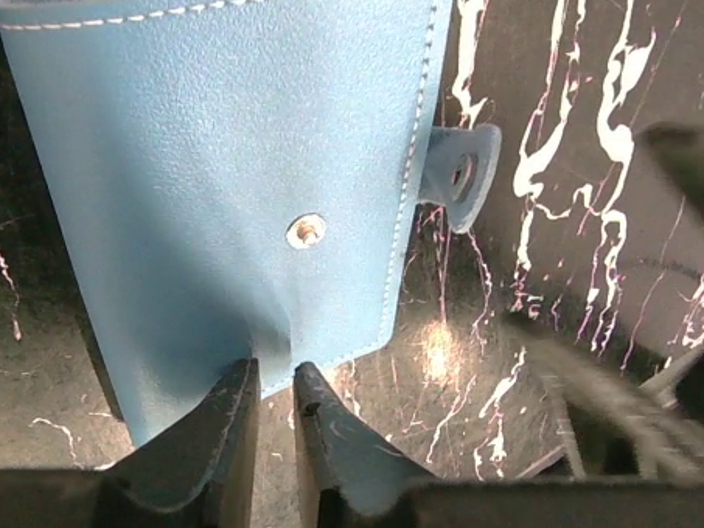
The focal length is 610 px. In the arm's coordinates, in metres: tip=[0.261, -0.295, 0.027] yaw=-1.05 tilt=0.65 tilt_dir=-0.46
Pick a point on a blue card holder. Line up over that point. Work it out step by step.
Blue card holder: pixel (232, 111)
Going straight down, the gripper lands at: (271, 371)
Error right in the picture: about -0.015 m
Error up in the picture: about 0.068 m
Picture right, in the arm's axes = (cos(yaw), sin(yaw)) = (cos(-1.05), sin(-1.05)) = (0.498, -0.867)
Picture up, in the arm's axes = (-sin(yaw), cos(yaw)) = (0.867, 0.498)
Move = error right * picture right + error up * picture up = -0.015 * (0.498, -0.867) + 0.068 * (0.867, 0.498) = (0.051, 0.047) m
Goal = tip + move = (0.261, -0.295) + (0.051, 0.047) = (0.312, -0.248) m
Length of the move = sqrt(0.051^2 + 0.047^2) = 0.069 m
Already lined up (within 0.02 m)? 0.069 >= 0.02, so no
